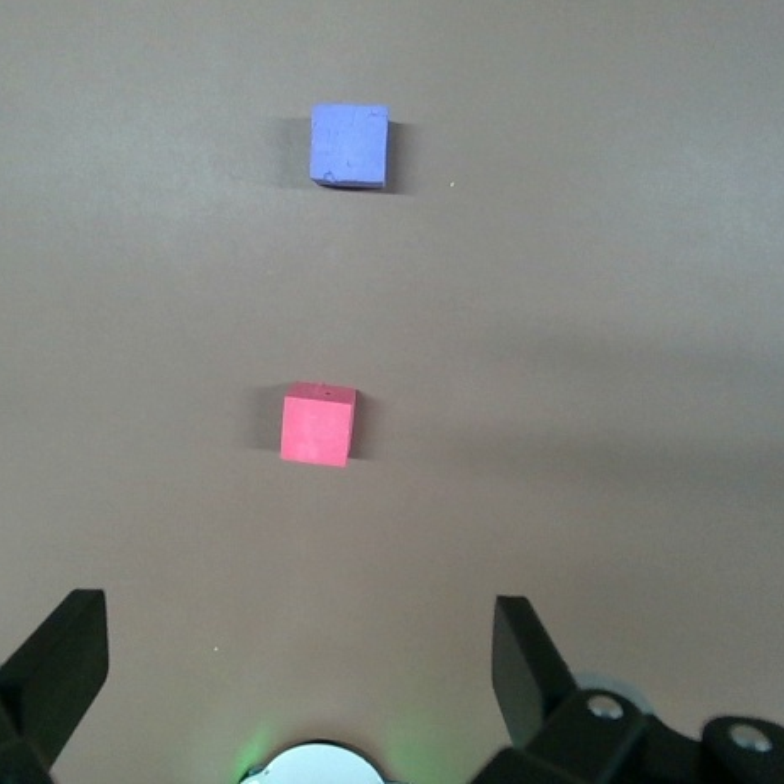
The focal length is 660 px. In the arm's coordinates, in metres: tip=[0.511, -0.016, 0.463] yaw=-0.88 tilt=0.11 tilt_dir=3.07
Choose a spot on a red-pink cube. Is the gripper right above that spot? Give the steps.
Red-pink cube: at (315, 432)
Going straight down, the gripper lands at: (370, 366)
Gap right in the image ≈ -0.047 m
Gap up in the image ≈ -0.051 m
Image right, in the arm's axes = (cos(yaw), sin(yaw)) = (cos(-0.88), sin(-0.88)) = (0.637, -0.771)
Image up, in the arm's axes = (-sin(yaw), cos(yaw)) = (0.771, 0.637)
Move = gap right · image right + gap up · image up = -0.047 · (0.637, -0.771) + (-0.051) · (0.771, 0.637) = (-0.069, 0.004) m
Goal = tip + move = (0.511, -0.016) + (-0.069, 0.004) = (0.442, -0.012) m
Distance to move = √((-0.069)² + 0.004²) = 0.069 m
Lined up (within 0.02 m)? 0.069 ≥ 0.02, so no
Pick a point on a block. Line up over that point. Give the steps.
Block: at (349, 132)
Going straight down, the gripper lands at: (370, 366)
Gap right in the image ≈ -0.013 m
Gap up in the image ≈ 0.199 m
Image right, in the arm's axes = (cos(yaw), sin(yaw)) = (cos(-0.88), sin(-0.88)) = (0.637, -0.771)
Image up, in the arm's axes = (-sin(yaw), cos(yaw)) = (0.771, 0.637)
Move = gap right · image right + gap up · image up = -0.013 · (0.637, -0.771) + 0.199 · (0.771, 0.637) = (0.145, 0.137) m
Goal = tip + move = (0.511, -0.016) + (0.145, 0.137) = (0.656, 0.121) m
Distance to move = √(0.145² + 0.137²) = 0.199 m
Lined up already (within 0.02 m)? 0.199 ≥ 0.02, so no
